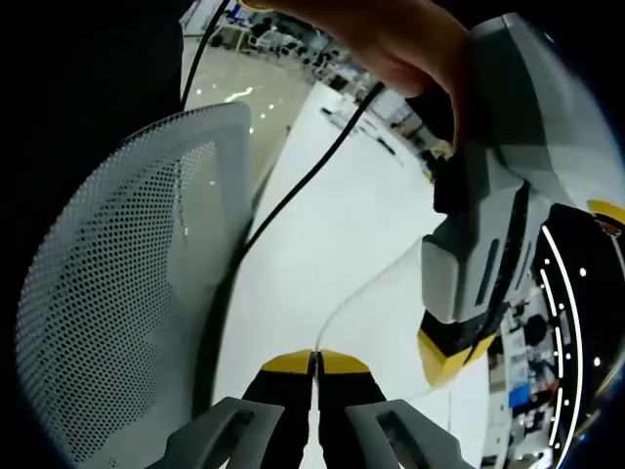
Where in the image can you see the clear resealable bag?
[365, 293]

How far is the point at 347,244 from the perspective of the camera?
1.238ft

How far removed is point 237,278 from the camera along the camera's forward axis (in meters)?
0.23

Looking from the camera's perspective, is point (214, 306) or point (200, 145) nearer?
point (200, 145)

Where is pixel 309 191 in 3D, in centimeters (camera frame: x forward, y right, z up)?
(38.6, -0.6, 11.0)

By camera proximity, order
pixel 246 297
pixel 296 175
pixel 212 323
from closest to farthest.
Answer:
pixel 212 323, pixel 246 297, pixel 296 175

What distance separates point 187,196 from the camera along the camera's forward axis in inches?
6.14

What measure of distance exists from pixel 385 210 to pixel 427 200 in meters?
0.59

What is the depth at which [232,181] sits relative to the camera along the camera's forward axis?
0.23 m

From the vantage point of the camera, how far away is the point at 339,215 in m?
0.41

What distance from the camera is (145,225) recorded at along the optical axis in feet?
0.37

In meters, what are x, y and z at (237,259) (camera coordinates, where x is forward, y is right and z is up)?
(0.249, -0.094, -0.012)

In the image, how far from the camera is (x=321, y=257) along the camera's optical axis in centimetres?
32.7

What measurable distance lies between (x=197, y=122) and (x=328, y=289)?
26.8 cm

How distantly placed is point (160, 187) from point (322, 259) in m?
0.25

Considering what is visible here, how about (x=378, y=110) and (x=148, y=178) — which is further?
(x=378, y=110)

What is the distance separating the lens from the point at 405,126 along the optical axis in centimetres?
323.9

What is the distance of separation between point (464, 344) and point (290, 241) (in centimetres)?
26.2
